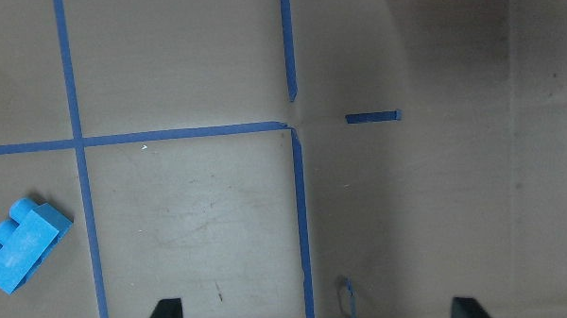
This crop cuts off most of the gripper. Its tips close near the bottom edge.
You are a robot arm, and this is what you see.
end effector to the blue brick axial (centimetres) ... 30
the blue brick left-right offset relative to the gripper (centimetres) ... left by 30
